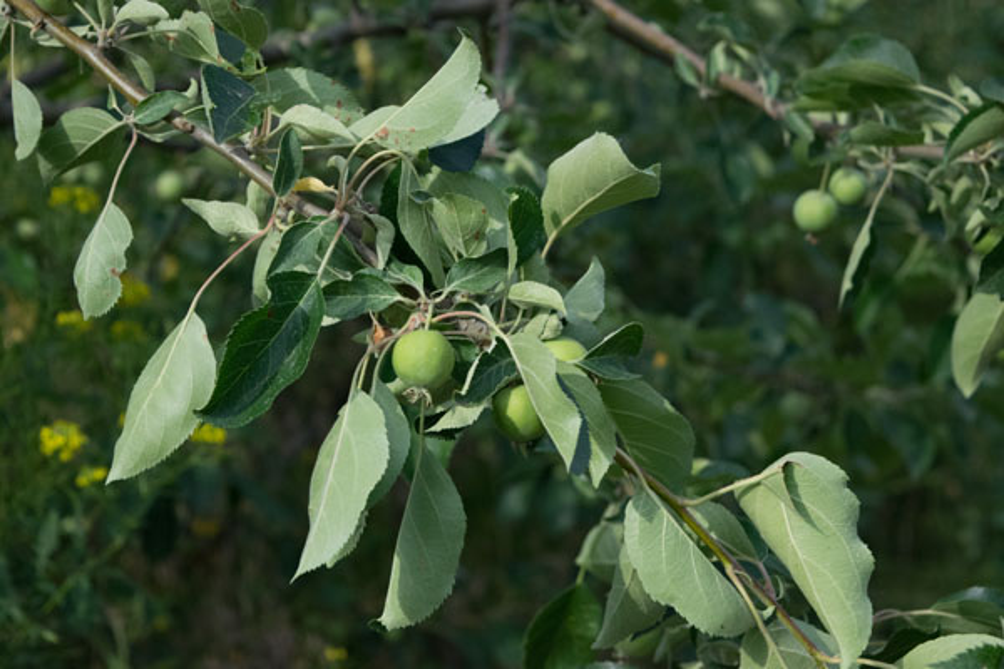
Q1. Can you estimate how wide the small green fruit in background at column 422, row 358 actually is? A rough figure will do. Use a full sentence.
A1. The physical width of the small green fruit in background at column 422, row 358 comes out to 1 in.

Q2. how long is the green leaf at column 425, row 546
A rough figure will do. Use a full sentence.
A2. In the real world, the longest dimension of the green leaf at column 425, row 546 is about 3 in.

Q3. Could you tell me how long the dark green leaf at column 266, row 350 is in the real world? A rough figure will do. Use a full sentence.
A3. Measured along its longest side, the dark green leaf at column 266, row 350 is about 3 in.

